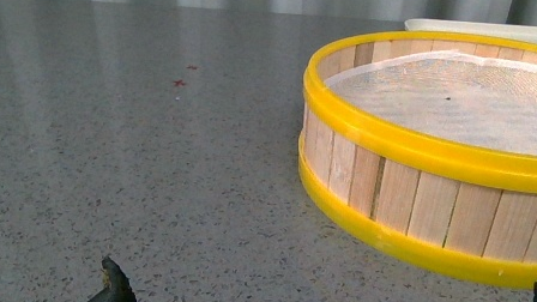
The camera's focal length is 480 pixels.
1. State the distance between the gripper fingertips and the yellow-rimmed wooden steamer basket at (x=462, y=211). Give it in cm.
Roughly 12.7 cm.
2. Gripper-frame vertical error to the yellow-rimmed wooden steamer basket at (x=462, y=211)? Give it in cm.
4.4 cm down.
